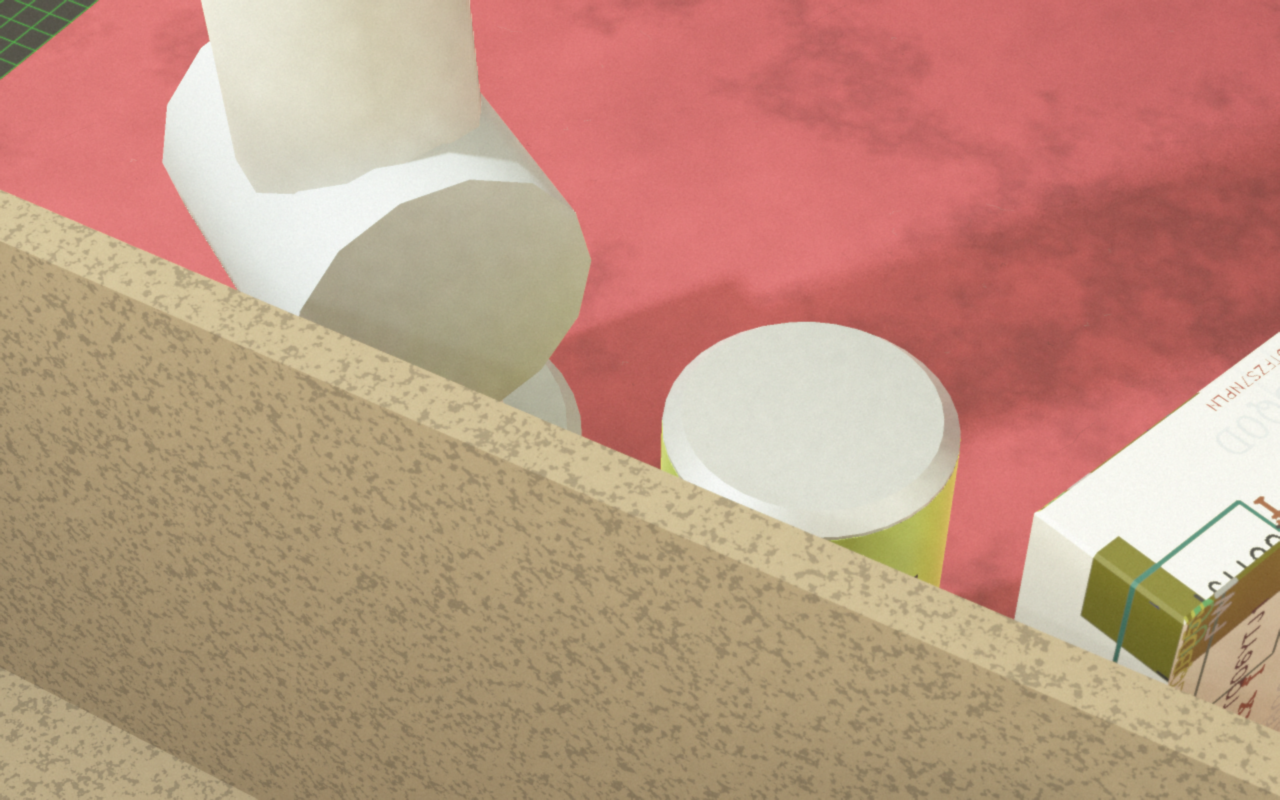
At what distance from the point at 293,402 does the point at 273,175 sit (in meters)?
0.092

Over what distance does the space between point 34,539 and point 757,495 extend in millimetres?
180

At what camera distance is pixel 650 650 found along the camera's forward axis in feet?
1.528

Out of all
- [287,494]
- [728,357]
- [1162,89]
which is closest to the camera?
[287,494]

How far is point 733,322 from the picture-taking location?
723mm

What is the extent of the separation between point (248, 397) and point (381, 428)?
3.4 centimetres

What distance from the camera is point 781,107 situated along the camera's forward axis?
79.6cm

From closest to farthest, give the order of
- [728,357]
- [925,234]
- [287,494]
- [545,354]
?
[287,494] < [728,357] < [545,354] < [925,234]

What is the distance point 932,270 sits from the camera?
0.740 metres

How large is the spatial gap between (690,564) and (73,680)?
23.0 centimetres

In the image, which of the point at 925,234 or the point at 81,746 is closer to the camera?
the point at 81,746

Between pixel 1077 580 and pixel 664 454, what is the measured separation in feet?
0.382

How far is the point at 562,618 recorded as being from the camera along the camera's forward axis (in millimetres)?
475

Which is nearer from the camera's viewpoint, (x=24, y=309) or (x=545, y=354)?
(x=24, y=309)

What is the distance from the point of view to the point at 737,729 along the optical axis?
0.468 m

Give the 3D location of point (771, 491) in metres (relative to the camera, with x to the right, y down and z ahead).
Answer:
(0.028, 0.020, 0.510)

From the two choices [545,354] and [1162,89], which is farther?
[1162,89]

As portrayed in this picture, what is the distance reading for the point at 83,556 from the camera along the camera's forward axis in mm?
562

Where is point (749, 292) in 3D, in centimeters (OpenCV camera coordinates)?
(3.4, -3.3, 73.2)

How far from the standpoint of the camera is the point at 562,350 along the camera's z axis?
714 mm

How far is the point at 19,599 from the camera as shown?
0.594 metres

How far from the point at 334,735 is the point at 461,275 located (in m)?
0.111

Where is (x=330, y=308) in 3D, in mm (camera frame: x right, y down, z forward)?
(-70, -21, 543)
